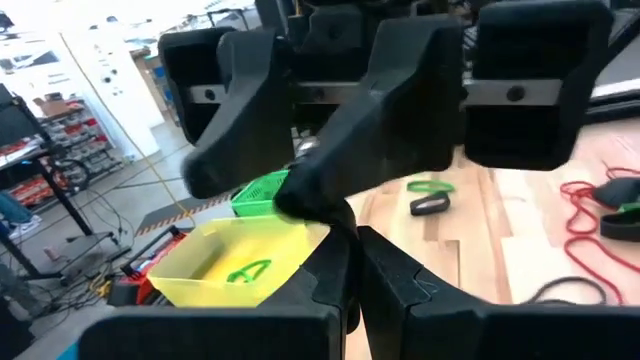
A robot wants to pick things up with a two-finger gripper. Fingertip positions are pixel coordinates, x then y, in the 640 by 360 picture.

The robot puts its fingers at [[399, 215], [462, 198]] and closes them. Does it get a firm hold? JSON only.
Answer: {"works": true}

